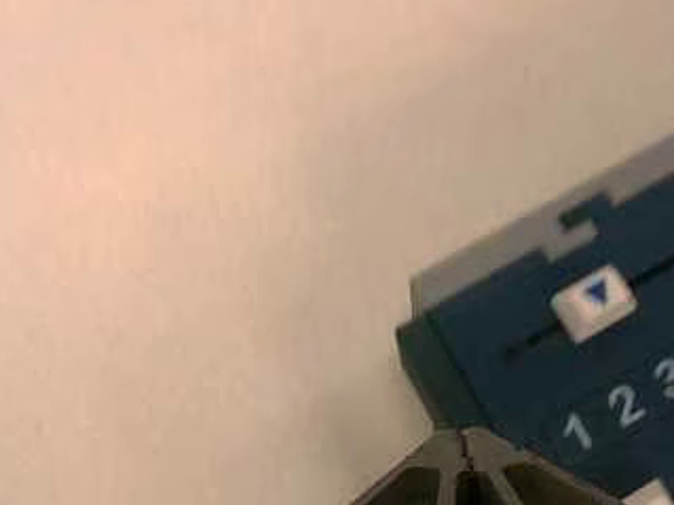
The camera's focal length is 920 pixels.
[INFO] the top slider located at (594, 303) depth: 23.4cm
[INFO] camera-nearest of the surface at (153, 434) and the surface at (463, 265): The surface at (463, 265)
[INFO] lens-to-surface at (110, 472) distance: 33.5cm
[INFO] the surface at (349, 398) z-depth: 33.4cm
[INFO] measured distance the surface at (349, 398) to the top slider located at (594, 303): 12.4cm
